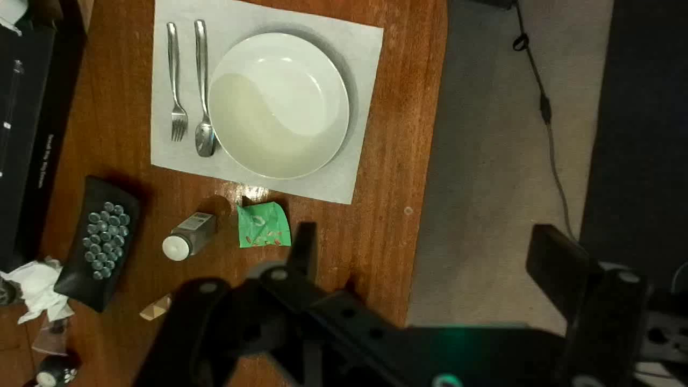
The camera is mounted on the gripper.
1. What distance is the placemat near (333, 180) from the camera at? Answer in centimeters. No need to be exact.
65
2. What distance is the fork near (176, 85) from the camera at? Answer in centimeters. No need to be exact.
63
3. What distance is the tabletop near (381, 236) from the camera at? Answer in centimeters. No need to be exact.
67
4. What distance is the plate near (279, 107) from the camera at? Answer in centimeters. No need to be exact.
62
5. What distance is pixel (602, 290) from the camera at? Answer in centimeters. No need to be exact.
11
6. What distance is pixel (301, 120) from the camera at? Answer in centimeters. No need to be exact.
62
